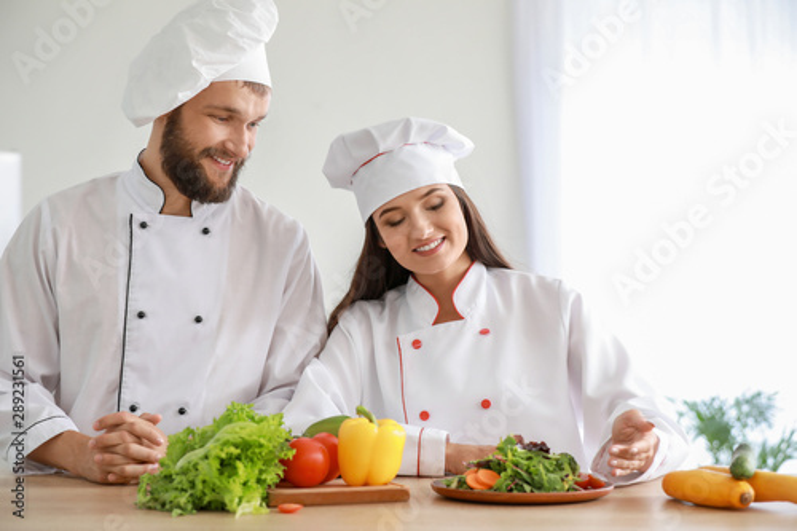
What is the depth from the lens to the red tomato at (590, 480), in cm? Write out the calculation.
Edges: (578, 475), (605, 486)
Physical size across the line of sight ≈ 5.3 cm
Size in pixels = √((605 − 578)² + (486 − 475)²) = 29 px
Focal length ≈ 900 px
Depth = focal length × physical size / size in pixels = 900 × 5.3 / 29 = 164.5 cm
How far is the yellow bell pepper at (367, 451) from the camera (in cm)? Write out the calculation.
Edges: (362, 406), (362, 486)
Physical size across the line of sight ≈ 14.6 cm
Size in pixels = 486 − 406 = 80 px
Depth = focal length × physical size / size in pixels = 900 × 14.6 / 80 = 164.2 cm
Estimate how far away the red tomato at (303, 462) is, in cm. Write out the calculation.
Edges: (306, 437), (306, 487)
Physical size across the line of sight ≈ 9.1 cm
Size in pixels = 487 − 437 = 50 px
Depth = focal length × physical size / size in pixels = 900 × 9.1 / 50 = 163.8 cm
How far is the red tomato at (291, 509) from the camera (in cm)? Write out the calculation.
Edges: (277, 508), (302, 508)
Physical size across the line of sight ≈ 4.3 cm
Size in pixels = 302 − 277 = 25 px
Depth = focal length × physical size / size in pixels = 900 × 4.3 / 25 = 154.8 cm
